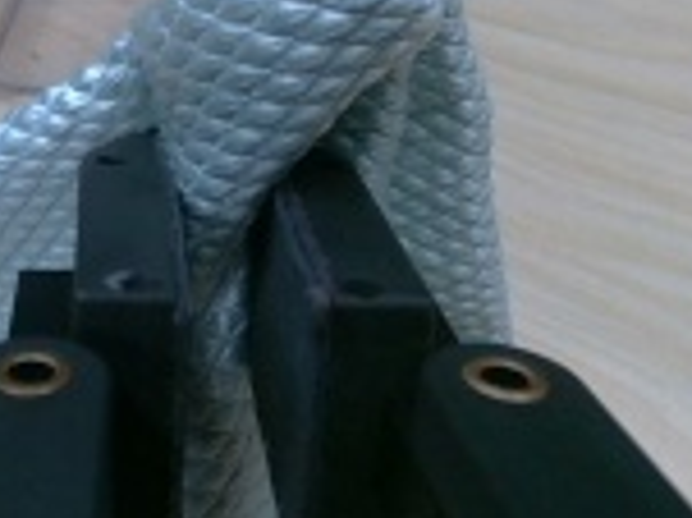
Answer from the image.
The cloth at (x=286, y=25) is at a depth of 87 mm.
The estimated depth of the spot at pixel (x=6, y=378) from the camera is 66 mm.
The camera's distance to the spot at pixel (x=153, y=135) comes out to 101 mm.
